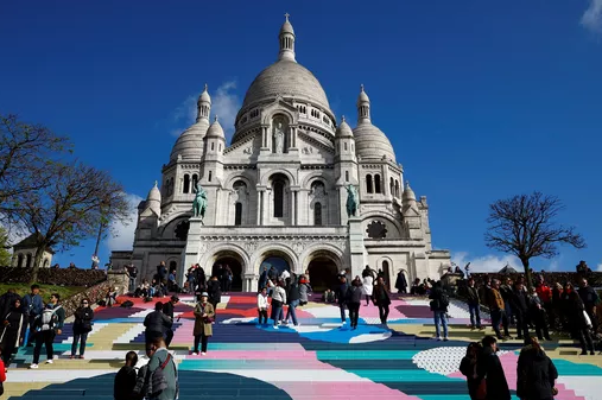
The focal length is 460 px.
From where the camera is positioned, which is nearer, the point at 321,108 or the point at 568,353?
the point at 568,353

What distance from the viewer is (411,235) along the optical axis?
39.7 m

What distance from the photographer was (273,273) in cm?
2411

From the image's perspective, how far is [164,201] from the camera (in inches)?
1836

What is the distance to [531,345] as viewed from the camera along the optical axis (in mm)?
7143

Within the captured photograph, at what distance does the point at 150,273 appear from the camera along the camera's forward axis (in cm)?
3694

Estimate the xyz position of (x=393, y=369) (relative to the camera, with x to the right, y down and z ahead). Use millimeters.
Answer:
(2133, 3920, 10680)

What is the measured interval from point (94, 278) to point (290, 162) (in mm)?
17594

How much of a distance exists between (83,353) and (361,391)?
705cm

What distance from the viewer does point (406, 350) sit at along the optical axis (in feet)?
39.6

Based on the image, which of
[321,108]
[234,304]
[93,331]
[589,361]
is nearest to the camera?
[589,361]

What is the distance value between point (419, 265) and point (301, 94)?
24.8 meters

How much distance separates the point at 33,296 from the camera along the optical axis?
11.3 m

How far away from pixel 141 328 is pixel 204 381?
21.5ft

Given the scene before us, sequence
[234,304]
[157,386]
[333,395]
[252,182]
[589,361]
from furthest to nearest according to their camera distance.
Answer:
1. [252,182]
2. [234,304]
3. [589,361]
4. [333,395]
5. [157,386]

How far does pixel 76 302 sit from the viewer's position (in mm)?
17357

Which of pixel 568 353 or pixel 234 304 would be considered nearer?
pixel 568 353

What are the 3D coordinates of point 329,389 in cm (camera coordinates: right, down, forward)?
(57, 382, 925)

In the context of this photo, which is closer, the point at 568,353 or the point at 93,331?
the point at 568,353

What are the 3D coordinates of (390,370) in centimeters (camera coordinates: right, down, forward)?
(203, 392, 1059)

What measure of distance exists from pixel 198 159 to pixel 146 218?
31.1 ft

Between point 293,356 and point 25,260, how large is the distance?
43.2 meters

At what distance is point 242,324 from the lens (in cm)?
1598
